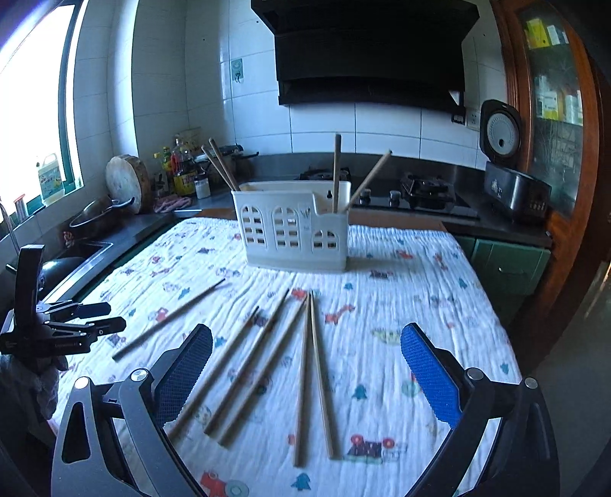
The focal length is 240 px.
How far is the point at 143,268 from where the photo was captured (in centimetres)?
44.7

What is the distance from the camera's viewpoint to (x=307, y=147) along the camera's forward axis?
3.644 ft

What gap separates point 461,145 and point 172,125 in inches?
61.45

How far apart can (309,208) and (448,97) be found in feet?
3.374

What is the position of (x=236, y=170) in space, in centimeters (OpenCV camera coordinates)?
(-36.5, -48.1, 115.7)

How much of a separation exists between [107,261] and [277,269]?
613 mm

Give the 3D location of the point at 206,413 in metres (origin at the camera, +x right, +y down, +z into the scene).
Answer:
(-0.102, 0.159, 0.191)

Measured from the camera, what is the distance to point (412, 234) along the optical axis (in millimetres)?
514

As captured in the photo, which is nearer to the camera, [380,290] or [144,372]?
[144,372]

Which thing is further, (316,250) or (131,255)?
(131,255)

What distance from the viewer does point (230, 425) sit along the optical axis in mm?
180

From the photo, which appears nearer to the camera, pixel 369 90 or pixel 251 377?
pixel 251 377

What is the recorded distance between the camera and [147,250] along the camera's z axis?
0.536m

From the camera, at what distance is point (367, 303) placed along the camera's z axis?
1.086 feet

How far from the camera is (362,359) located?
0.248 m

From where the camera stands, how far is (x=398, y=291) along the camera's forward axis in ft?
1.148

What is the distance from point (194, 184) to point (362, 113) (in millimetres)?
867

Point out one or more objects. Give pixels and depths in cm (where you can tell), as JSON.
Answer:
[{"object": "single wooden chopstick", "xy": [167, 319], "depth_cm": 30.9}, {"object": "rice cooker", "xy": [508, 164]}, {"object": "gas stove", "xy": [416, 190], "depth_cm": 80.7}, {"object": "sink", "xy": [76, 252]}, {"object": "white utensil holder", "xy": [294, 226], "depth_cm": 36.9}]
